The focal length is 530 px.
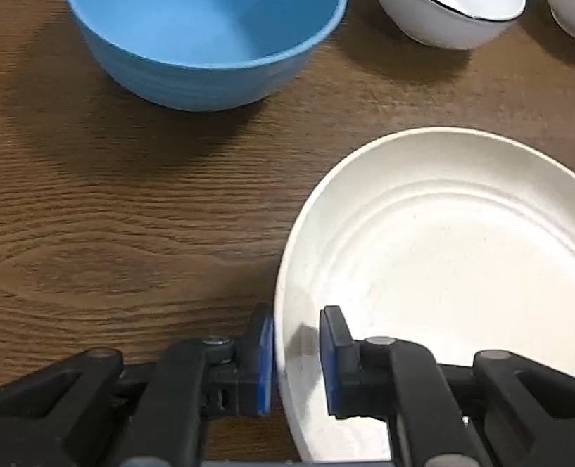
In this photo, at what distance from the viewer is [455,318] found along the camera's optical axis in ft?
0.69

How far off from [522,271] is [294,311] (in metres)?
0.12

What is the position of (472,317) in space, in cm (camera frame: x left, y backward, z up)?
(-7.8, -21.3, -3.7)

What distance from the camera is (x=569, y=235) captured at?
0.751ft

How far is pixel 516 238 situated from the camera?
0.747 ft

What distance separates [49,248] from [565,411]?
240 mm

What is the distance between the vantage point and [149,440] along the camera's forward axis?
0.225ft

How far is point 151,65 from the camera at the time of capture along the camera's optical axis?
224 mm

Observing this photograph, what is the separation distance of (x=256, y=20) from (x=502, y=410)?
302 millimetres

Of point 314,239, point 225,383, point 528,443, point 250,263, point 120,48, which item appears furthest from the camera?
point 250,263

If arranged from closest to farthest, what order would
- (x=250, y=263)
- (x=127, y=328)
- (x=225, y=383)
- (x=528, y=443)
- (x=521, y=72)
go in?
(x=528, y=443) < (x=225, y=383) < (x=127, y=328) < (x=250, y=263) < (x=521, y=72)

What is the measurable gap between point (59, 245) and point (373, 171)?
0.16 metres

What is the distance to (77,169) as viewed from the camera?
0.888 feet

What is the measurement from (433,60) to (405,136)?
198mm

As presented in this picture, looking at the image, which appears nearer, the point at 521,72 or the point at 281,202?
the point at 281,202

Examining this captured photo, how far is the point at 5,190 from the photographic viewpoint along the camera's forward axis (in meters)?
0.26

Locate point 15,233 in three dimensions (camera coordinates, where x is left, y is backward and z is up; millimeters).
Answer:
(141, -247, -2)

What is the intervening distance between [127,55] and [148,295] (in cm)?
11.4

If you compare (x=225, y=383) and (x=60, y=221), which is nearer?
(x=225, y=383)

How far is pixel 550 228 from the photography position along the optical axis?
0.23m

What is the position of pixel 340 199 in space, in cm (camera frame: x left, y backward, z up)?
(-1.9, -19.1, 1.2)

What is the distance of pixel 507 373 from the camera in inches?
3.47

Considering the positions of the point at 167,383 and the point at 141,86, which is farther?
the point at 141,86
